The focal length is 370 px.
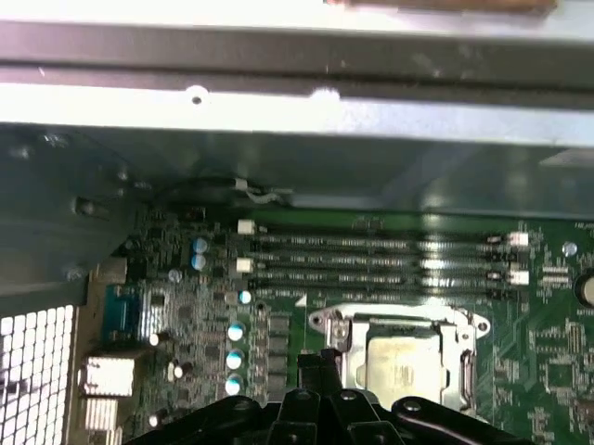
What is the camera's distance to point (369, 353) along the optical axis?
0.653ft

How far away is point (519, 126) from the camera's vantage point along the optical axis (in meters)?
0.07

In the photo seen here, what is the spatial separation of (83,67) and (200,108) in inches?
0.90

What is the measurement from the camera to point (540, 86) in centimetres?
6.6

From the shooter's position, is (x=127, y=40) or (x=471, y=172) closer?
(x=127, y=40)

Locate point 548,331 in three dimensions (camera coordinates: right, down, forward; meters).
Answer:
(0.145, 0.060, 0.209)

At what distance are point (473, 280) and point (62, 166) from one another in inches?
8.04

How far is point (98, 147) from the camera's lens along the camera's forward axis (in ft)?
0.38

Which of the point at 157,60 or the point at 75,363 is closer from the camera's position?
the point at 157,60

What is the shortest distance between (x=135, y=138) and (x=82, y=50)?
0.04m

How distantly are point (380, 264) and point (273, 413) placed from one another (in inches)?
4.69

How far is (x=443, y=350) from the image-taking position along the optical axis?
0.654ft

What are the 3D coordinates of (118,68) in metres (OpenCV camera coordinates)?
(-0.032, -0.029, 0.066)

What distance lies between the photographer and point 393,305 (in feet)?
0.68

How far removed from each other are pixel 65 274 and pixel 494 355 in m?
0.22

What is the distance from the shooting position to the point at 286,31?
0.214ft

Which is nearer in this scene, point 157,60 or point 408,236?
point 157,60

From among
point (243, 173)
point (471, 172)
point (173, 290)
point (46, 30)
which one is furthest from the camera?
point (173, 290)

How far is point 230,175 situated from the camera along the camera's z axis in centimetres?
16.0

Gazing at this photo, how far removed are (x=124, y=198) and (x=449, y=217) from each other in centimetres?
17.2

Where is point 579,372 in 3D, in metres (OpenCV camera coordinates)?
(0.161, 0.083, 0.207)

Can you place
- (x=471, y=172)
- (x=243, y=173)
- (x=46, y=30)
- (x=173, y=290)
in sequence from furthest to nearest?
(x=173, y=290) → (x=243, y=173) → (x=471, y=172) → (x=46, y=30)

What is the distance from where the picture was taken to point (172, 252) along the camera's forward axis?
0.692 feet
